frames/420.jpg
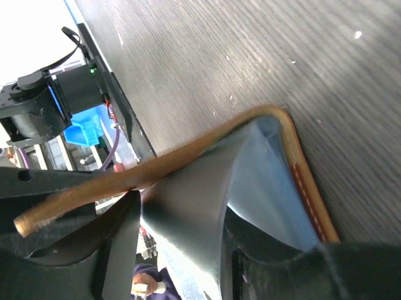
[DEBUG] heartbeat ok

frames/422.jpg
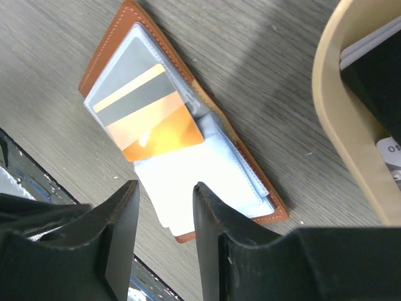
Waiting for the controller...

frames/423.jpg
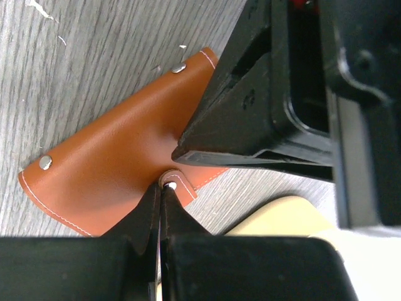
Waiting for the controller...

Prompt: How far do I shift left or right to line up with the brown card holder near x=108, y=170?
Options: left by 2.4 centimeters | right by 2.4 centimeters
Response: left by 2.4 centimeters

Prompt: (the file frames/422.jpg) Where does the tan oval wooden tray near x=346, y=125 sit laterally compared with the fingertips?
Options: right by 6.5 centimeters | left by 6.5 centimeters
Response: right by 6.5 centimeters

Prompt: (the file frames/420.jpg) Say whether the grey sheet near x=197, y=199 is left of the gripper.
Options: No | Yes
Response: No

